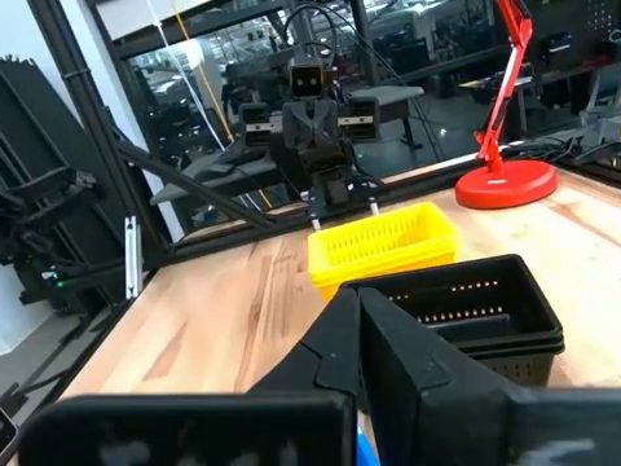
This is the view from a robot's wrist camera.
Operator: The spot at pixel (617, 121): how much farther than the spot at pixel (8, 352)?
A) 0.4 feet
B) 1.4 feet
C) 0.7 feet
Robot: B)
Operator: From where the camera stands, is the spot at pixel (435, 89) or the spot at pixel (241, 251) closer?
A) the spot at pixel (435, 89)
B) the spot at pixel (241, 251)
Robot: B)
Operator: Depth order question: does the spot at pixel (20, 154) come after the spot at pixel (228, 374) going away from the camera?
A) Yes
B) No
Robot: A)
Operator: Next, the distance between the spot at pixel (604, 354) and the spot at pixel (20, 154).
A) 16.5 feet
B) 9.7 feet
Robot: B)
Operator: Quick check: how far is the spot at pixel (617, 121) from the spot at pixel (8, 352)?
A) 7.8 feet
B) 3.9 feet
C) 15.3 feet
D) 30.3 feet
Robot: C)
Operator: How far away does the spot at pixel (604, 354) sit from the point where this was shot?
A) 0.5 feet
B) 1.0 feet
C) 0.3 feet
D) 2.0 feet
Robot: B)
Operator: Find the real distance, not the image one, between the spot at pixel (241, 251) and the spot at pixel (228, 374).
A) 2.3 feet
B) 4.6 feet
C) 1.2 feet
D) 9.1 feet
Robot: C)
